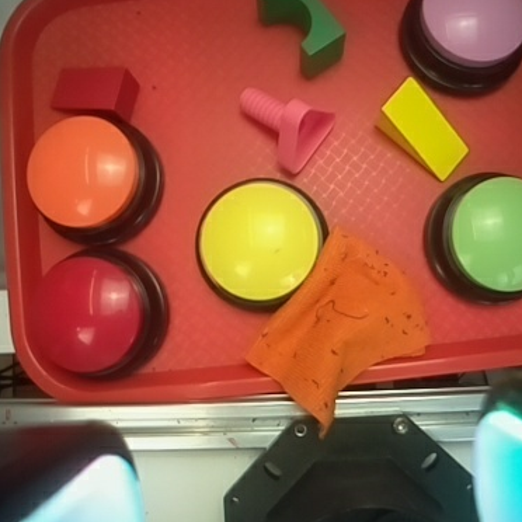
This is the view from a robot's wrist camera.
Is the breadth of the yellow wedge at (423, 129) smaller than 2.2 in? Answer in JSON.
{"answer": true}

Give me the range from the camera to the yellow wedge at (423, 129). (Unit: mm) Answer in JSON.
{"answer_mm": 299}

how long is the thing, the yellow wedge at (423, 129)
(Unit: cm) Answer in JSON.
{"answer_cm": 6.4}

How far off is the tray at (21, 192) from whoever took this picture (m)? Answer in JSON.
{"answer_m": 0.301}

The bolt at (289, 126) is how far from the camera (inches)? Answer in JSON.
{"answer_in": 10.7}

